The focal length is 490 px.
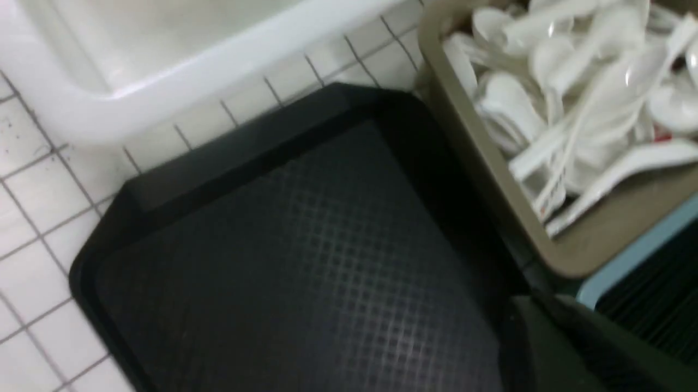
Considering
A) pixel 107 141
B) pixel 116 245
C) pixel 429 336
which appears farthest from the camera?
pixel 429 336

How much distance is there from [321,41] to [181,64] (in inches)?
2.91

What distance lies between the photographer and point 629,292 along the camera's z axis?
464mm

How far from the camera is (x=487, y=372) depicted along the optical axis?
42.9 cm

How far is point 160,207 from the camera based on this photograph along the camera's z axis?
1.137 ft

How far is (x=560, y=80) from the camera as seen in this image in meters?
0.389

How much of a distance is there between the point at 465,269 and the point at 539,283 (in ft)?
0.245

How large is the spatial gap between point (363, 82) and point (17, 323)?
0.313 meters

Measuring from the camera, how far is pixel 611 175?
1.348 ft

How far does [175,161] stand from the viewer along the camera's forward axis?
34.8 cm

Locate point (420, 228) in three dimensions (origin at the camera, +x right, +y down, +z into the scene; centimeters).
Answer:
(5.3, 2.0, 42.4)

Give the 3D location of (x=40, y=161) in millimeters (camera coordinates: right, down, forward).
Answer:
(-225, -31, 352)

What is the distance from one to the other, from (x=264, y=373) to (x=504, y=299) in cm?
21.4

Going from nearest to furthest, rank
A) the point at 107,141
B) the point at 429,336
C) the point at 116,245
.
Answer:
the point at 107,141 < the point at 116,245 < the point at 429,336

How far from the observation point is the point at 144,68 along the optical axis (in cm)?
37.5

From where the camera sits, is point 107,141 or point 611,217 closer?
point 107,141

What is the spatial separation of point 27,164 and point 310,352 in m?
0.246

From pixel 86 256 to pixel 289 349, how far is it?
6.34 inches

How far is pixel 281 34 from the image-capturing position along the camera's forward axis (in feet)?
0.848

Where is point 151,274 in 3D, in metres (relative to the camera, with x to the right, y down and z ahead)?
(-0.152, 0.051, 0.364)

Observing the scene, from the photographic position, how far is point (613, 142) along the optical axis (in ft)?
1.376

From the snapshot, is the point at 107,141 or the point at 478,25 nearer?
the point at 107,141

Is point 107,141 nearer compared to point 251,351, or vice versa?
point 107,141
